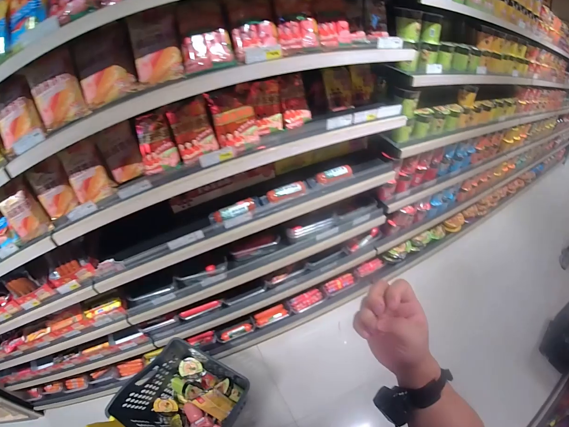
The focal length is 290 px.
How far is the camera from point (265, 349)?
1388mm

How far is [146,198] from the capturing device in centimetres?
67.1

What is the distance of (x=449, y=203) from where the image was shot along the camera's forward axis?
1553 mm

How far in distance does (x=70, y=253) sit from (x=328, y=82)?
99.5 centimetres

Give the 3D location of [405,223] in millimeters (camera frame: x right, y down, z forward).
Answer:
(636, 49, 1424)

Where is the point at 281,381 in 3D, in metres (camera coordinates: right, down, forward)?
(-0.019, 0.848, 1.286)

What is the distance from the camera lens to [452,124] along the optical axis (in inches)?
43.22

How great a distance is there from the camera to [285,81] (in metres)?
0.789

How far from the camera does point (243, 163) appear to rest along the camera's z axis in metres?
0.741

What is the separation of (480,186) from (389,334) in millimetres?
1839

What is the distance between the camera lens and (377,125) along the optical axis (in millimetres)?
868

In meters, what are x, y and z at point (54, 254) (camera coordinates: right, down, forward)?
(-0.724, 0.118, 0.686)

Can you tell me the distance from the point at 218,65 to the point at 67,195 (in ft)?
1.708

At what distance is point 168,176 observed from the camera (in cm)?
73.3

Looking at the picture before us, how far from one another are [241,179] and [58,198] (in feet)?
1.988

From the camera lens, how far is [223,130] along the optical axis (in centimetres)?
72.1
